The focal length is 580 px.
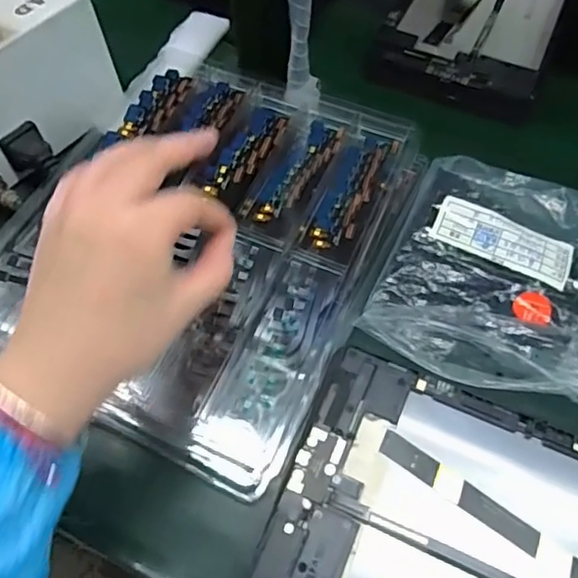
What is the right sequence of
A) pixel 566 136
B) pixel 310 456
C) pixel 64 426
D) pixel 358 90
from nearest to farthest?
1. pixel 64 426
2. pixel 310 456
3. pixel 358 90
4. pixel 566 136

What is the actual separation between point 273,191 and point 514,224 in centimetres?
17.3

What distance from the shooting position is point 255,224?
0.40 metres

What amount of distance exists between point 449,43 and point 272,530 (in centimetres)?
42.2

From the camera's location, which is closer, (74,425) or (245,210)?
(74,425)

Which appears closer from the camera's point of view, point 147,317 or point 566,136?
point 147,317

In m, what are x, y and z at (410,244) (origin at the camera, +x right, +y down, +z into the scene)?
(0.086, -0.032, 0.401)

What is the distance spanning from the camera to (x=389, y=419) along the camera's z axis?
0.33 meters

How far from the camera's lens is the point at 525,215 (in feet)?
1.41

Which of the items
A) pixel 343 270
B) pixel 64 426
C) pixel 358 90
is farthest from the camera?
pixel 358 90

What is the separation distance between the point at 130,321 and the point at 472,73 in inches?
14.81

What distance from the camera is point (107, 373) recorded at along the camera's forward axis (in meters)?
0.25

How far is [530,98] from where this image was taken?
1.513 ft

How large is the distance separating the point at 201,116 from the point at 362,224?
14.9 cm

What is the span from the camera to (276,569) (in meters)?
0.30

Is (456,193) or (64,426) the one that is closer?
(64,426)

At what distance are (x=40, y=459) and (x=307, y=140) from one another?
285 mm

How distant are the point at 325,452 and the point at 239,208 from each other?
171 millimetres

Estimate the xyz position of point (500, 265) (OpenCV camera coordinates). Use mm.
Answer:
(147, -17, 392)

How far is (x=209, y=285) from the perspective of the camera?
276mm

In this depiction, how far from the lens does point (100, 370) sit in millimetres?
246

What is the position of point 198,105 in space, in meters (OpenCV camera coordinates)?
(-0.068, -0.140, 0.440)

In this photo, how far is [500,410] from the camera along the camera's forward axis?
33.4cm
